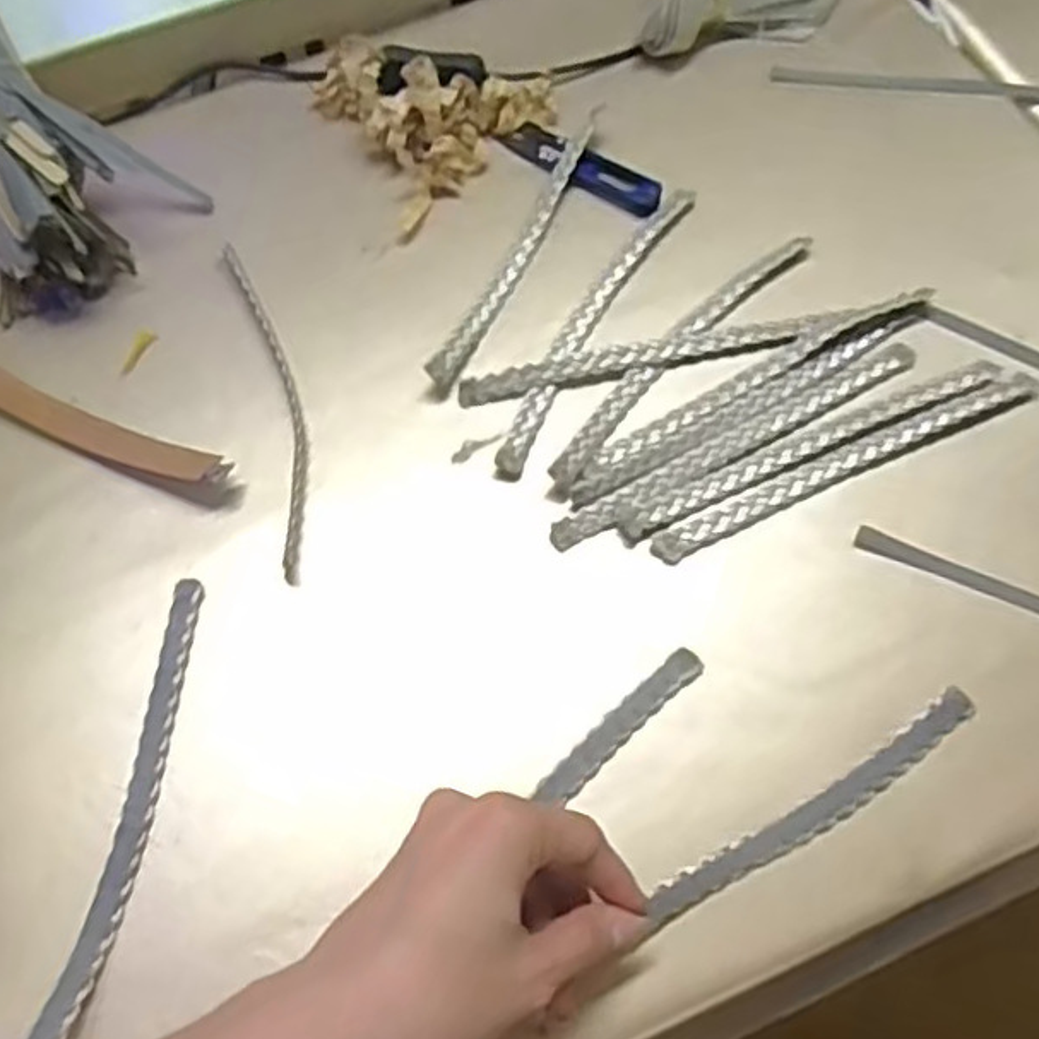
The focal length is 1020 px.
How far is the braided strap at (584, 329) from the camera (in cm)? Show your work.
Edges: (679, 191), (496, 475)
Real span ≈ 16.3 cm
Apparent span = √((679 − 496)² + (475 − 191)²) = 338 px
Depth = focal length × real span ÷ apparent span = 1020 × 16.3 ÷ 338 = 49.2 cm
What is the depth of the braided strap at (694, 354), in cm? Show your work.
Edges: (457, 395), (925, 301)
Real span ≈ 22.3 cm
Apparent span = √((925 − 457)² + (395 − 301)²) = 477 px
Depth = focal length × real span ÷ apparent span = 1020 × 22.3 ÷ 477 = 47.7 cm
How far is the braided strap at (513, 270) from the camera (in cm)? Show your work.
Edges: (596, 123), (430, 391)
Real span ≈ 15.7 cm
Apparent span = √((596 − 430)² + (391 − 123)²) = 315 px
Depth = focal length × real span ÷ apparent span = 1020 × 15.7 ÷ 315 = 50.8 cm
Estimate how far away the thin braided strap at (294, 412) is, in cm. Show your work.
Edges: (231, 245), (299, 583)
Real span ≈ 16.2 cm
Apparent span = √((299 − 231)² + (583 − 245)²) = 345 px
Depth = focal length × real span ÷ apparent span = 1020 × 16.2 ÷ 345 = 47.9 cm
